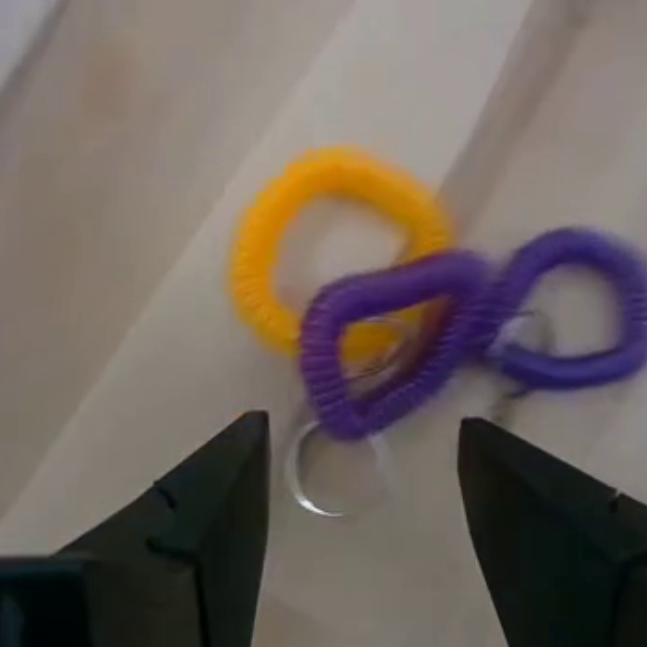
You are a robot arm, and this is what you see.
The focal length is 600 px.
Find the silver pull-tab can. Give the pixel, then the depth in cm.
There isn't a silver pull-tab can in this view.
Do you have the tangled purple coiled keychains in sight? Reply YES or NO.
YES
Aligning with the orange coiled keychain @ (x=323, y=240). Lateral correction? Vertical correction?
left: 0.9 centimetres, up: 2.7 centimetres
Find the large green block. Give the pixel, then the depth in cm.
I can't tell, because I don't see any large green block.
